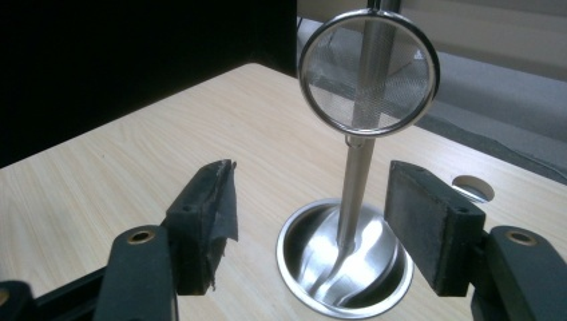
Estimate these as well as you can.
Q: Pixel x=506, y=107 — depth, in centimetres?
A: 166.6cm or so.
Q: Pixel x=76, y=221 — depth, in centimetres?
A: 37.1cm or so.
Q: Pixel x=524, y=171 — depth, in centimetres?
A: 40.1cm or so.
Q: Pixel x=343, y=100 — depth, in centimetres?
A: 18.1cm or so.
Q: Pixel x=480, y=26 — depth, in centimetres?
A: 131.3cm or so.
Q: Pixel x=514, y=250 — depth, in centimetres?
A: 6.0cm or so.
